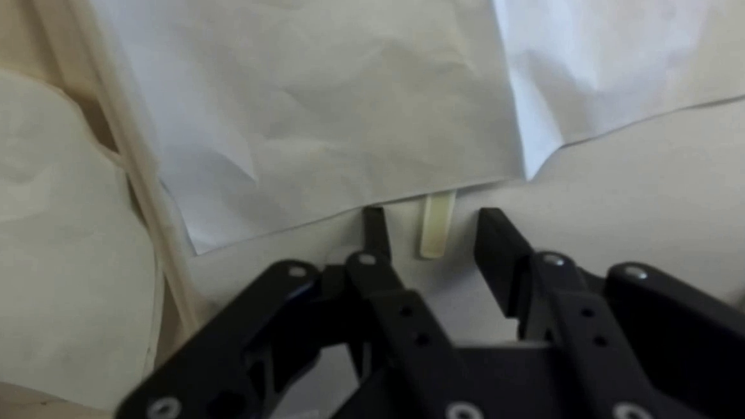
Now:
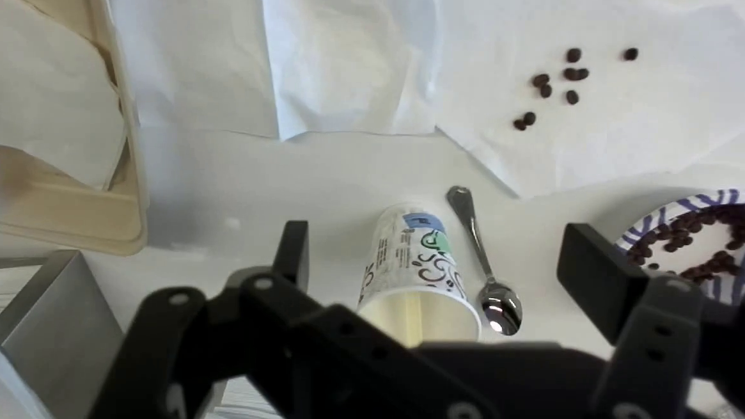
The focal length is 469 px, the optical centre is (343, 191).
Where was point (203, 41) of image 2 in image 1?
out of view
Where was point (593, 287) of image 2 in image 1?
on the gripper
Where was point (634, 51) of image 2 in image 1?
out of view
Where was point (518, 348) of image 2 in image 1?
on the gripper
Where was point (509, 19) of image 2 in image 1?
out of view
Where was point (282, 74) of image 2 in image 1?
[511, 3]
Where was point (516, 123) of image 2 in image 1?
out of view
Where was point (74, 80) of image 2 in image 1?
[33, 186]
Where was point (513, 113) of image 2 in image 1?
out of view
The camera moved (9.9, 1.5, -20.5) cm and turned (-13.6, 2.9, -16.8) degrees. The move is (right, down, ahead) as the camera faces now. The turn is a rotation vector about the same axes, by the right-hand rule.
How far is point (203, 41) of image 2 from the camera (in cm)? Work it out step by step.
In image 1: out of view, so can't triangulate
Depth ~ 32.5 cm
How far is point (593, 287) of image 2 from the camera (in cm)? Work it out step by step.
In image 1: it moves with the camera, so can't triangulate
Depth ~ 13.9 cm
